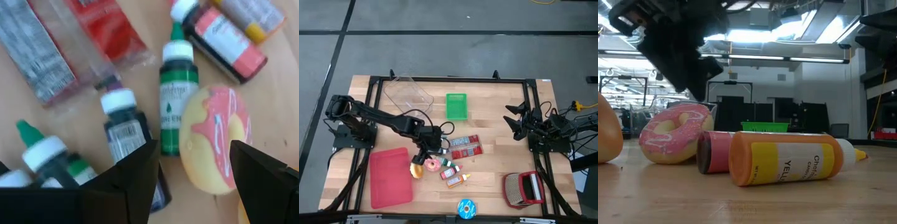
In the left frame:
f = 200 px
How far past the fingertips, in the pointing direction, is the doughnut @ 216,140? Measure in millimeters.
The doughnut @ 216,140 is 29 mm ahead.
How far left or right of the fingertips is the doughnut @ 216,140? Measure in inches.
My estimate is 0.7 in right.
